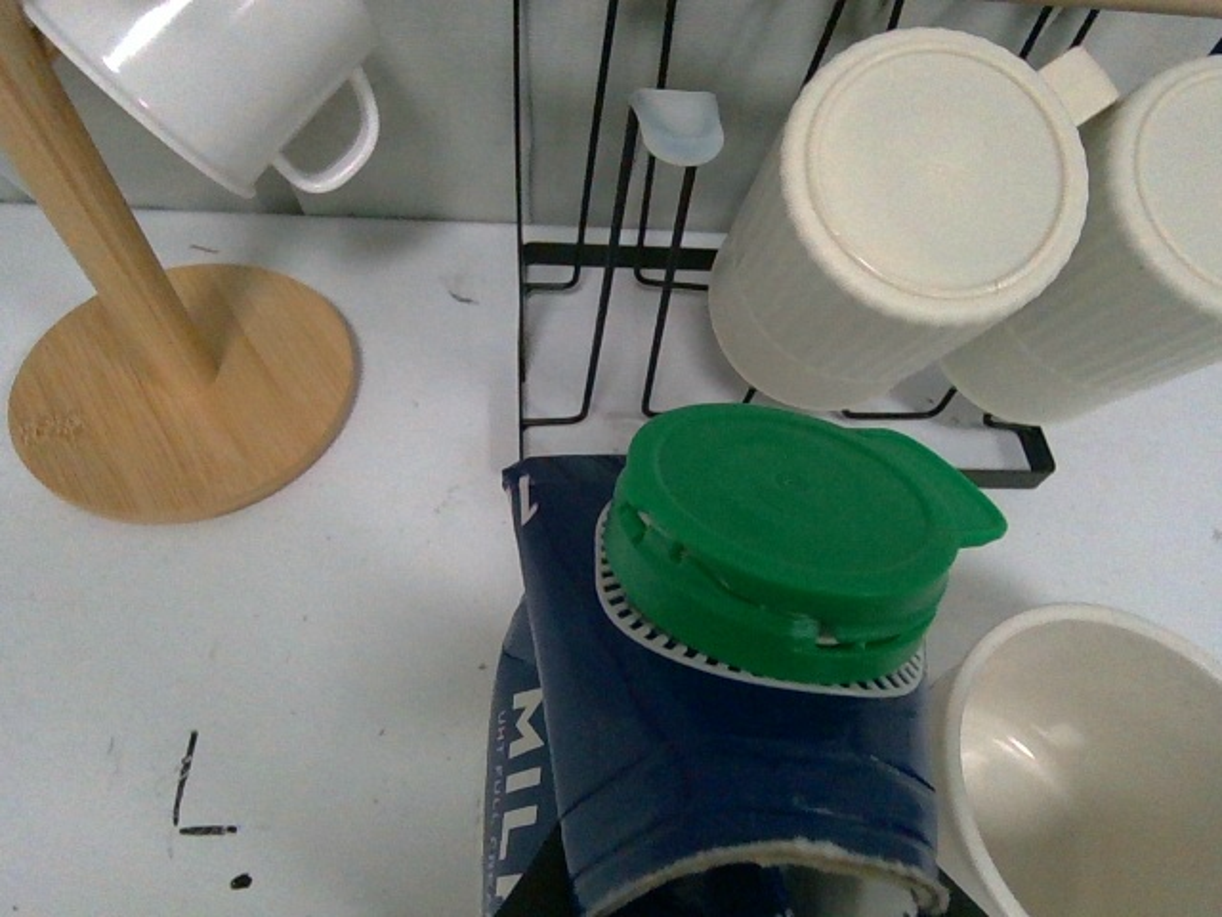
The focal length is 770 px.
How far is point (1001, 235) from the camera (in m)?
0.174
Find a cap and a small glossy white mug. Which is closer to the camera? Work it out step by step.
Cap: pixel (793, 516), depth: about 7.2 cm
Small glossy white mug: pixel (212, 77), depth: about 19.9 cm
Compare the depths: 7.2 < 19.9
Closer: cap
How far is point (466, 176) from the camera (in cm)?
34.1
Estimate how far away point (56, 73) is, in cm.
19.9
